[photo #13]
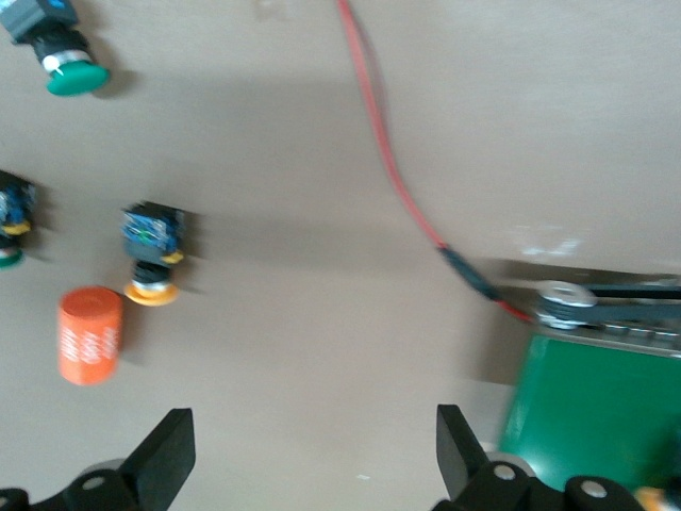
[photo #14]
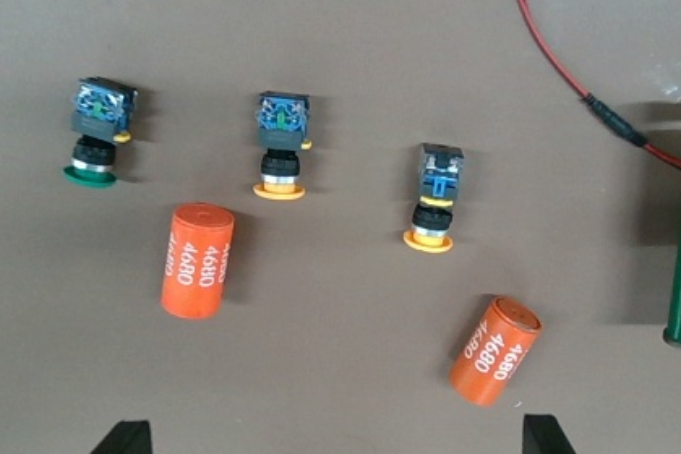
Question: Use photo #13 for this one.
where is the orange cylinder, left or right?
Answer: left

